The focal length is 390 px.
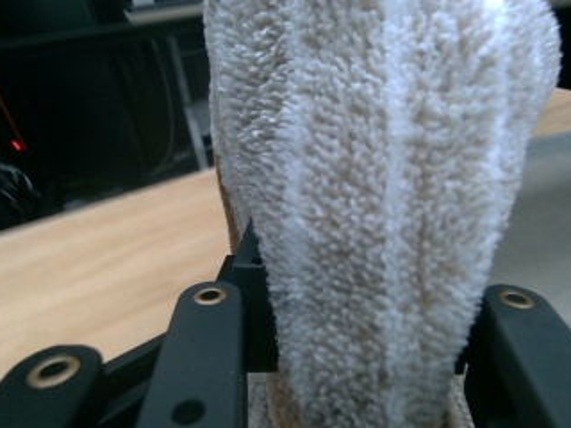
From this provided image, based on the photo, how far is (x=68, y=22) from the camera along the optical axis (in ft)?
4.09

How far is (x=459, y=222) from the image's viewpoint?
0.06 m

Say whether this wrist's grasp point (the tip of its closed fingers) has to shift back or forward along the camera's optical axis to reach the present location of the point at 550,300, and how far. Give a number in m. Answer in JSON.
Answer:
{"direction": "forward", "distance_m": 0.136}

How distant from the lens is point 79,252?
363mm

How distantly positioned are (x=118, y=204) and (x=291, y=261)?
0.40 m

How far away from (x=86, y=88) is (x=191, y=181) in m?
1.19

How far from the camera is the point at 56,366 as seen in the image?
0.06 meters

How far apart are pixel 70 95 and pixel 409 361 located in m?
1.65

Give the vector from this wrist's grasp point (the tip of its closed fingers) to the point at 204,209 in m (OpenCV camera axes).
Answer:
(-0.097, -0.012, 0.285)

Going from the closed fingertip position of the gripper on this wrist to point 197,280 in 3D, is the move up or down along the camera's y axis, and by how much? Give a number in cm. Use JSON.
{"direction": "down", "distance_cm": 4.5}

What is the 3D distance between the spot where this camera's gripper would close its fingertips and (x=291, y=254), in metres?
0.05

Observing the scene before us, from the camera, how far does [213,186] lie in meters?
0.44

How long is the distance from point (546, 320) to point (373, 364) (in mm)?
32

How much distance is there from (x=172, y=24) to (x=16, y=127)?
98.6cm

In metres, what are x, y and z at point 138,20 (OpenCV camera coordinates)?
(-0.384, -0.506, 1.025)

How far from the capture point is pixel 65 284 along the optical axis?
327mm

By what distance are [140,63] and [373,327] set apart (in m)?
1.72

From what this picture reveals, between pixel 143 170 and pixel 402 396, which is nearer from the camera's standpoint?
pixel 402 396

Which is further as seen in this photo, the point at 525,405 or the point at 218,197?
the point at 218,197

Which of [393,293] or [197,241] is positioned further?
[197,241]

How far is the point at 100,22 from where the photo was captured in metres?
1.23

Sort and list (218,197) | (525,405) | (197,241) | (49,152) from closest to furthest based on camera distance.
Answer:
1. (525,405)
2. (197,241)
3. (218,197)
4. (49,152)

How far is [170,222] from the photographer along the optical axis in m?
0.39

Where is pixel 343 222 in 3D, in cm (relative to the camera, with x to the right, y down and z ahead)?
(1.0, 0.1, 6.4)

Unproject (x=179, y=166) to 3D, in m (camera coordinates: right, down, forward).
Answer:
(-0.483, -0.215, 1.792)

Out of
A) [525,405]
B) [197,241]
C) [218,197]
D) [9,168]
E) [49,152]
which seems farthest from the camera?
[49,152]

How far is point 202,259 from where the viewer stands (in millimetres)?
332
